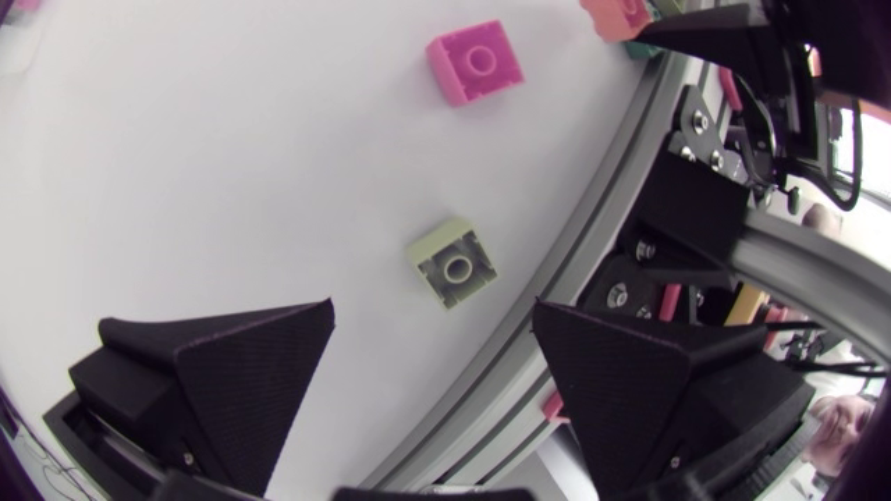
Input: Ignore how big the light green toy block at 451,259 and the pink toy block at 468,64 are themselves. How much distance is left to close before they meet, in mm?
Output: 50
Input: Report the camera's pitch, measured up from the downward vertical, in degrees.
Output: 27
